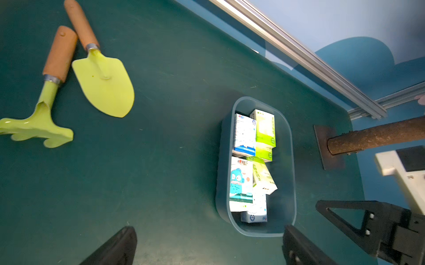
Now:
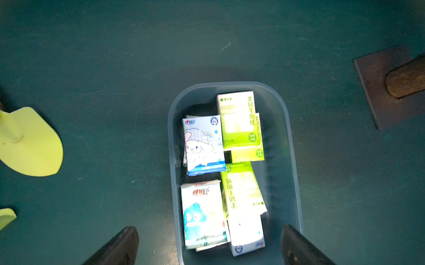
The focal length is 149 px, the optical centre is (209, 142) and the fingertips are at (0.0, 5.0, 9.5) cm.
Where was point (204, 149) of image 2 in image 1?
[246, 136]
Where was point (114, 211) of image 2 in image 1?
[161, 165]
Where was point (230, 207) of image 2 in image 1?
[257, 179]
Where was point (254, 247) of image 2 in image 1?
[261, 219]
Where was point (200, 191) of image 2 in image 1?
[242, 162]
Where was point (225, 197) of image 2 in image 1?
[253, 173]
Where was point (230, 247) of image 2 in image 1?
[246, 214]
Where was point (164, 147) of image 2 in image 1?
[208, 132]
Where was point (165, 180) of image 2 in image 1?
[204, 155]
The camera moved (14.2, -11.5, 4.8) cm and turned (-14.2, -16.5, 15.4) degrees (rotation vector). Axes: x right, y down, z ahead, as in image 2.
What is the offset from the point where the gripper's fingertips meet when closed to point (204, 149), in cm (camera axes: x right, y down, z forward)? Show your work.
In image 1: (246, 136)
Lens distortion: small
With the camera's turn undone = (246, 136) rotated by (14.2, 16.5, -15.4) degrees = (291, 77)
Parallax in x = 291 - 204 = 87 px
Pixels from centre = 291 - 209 = 82 px
Depth = (focal length * move right - pixels from centre * move ahead) / parallax = (149 * 14.2 - 82 * 4.8) / 87 = (2115.8 - 393.6) / 87 = 1722.2 / 87 = 19.8 cm
Right of the camera = (x - centre x) * depth / focal length = (204 - 209) * 19.8 / 149 = -0.7 cm
Down from the camera = (y - centre y) * depth / focal length = (149 - 142) * 19.8 / 149 = 0.9 cm
From the fingertips = (right, down, depth) - fingertips = (-0.7, 0.9, 19.8) - (0.0, 5.0, 9.5) = (-0.7, -4.1, 10.3) cm
Between the fingers? no
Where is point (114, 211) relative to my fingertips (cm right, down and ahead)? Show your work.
In image 1: (161, 165)
Lens distortion: small
With the camera's turn undone = (161, 165) rotated by (14.2, 16.5, -15.4) degrees = (208, 133)
Parallax in x = 208 - 114 = 94 px
Pixels from centre = 208 - 209 = -1 px
Depth = (focal length * move right - pixels from centre * move ahead) / parallax = (149 * 14.2 - (-1) * 4.8) / 94 = (2115.8 - (-4.8)) / 94 = 2120.6 / 94 = 22.6 cm
Right of the camera: about -14.4 cm
Down from the camera: about 9.7 cm
From the fingertips = (right, down, depth) - fingertips = (-14.4, 9.7, 22.6) - (0.0, 5.0, 9.5) = (-14.4, 4.7, 13.1) cm
Between the fingers? no
